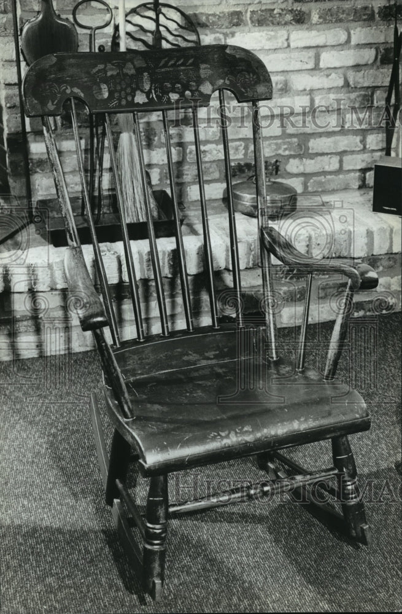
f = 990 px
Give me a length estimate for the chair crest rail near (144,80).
~52 cm

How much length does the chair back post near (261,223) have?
~56 cm

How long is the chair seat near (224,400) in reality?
~50 cm

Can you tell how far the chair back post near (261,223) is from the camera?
~214 cm

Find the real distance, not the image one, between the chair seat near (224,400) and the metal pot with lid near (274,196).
~114 cm

